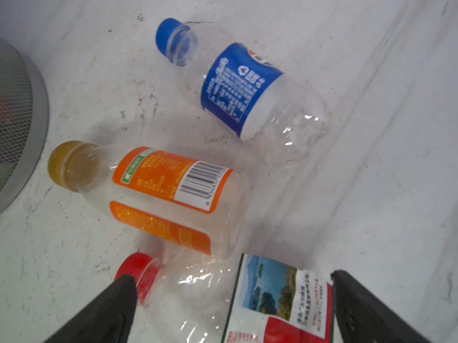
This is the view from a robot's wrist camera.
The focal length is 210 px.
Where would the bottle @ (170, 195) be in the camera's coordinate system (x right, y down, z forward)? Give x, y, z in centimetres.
(-3.8, 1.8, 12.9)
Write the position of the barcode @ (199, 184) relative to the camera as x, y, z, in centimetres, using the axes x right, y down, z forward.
(-2.0, 1.2, 13.0)
